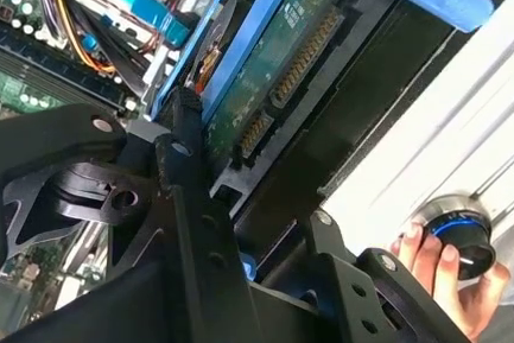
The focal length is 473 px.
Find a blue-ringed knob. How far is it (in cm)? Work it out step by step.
Location: (456, 229)
Edges: (436, 197), (488, 270)
Apparent span = sqrt((488 - 436)^2 + (270 - 197)^2) = 90 px
Actual span: about 7.7 cm
Distance from the camera = focal length * actual span / apparent span = 473 * 7.7 / 90 = 40.5 cm
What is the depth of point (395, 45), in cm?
10.1
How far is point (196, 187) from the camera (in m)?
0.10
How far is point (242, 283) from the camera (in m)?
0.08
